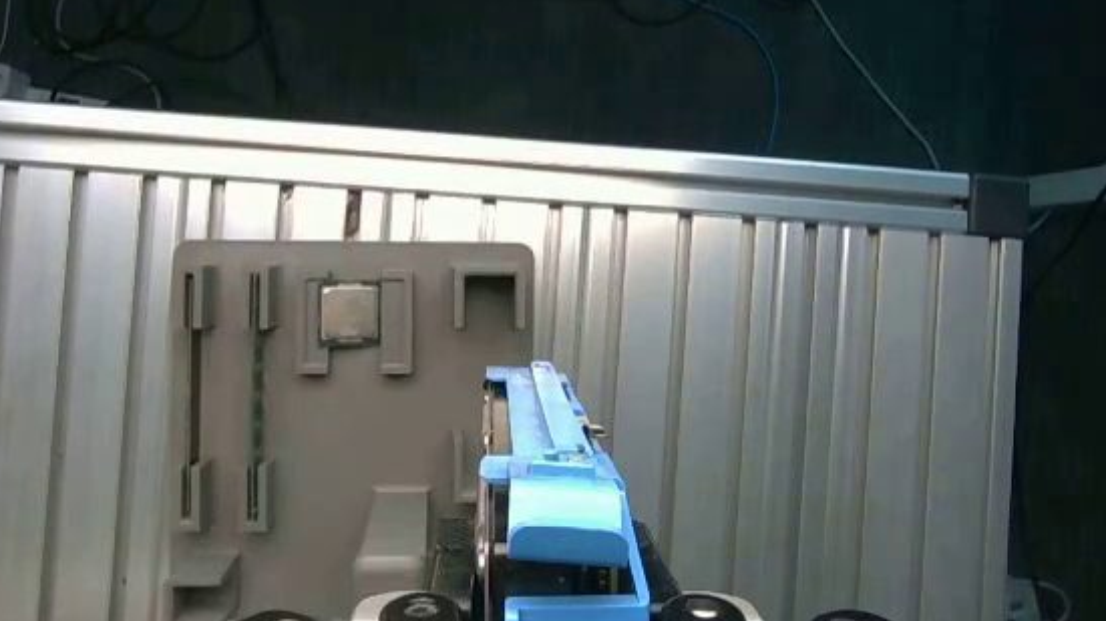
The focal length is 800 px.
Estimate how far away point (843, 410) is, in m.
0.486
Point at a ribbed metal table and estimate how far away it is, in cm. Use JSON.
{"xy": [803, 398], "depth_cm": 48.5}
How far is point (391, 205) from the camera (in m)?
0.474
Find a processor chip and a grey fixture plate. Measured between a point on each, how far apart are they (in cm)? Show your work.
Processor chip: at (354, 312), depth ≈ 45.3 cm
Grey fixture plate: at (362, 421), depth ≈ 45.9 cm
Gap in the image plane ≈ 6.3 cm
Depth gap = 45.9 - 45.3 = 0.6 cm
Distance = √(gap in the image plane² + depth gap²) = √(6.3² + 0.6²) = 6.3 cm
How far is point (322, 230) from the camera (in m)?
0.470
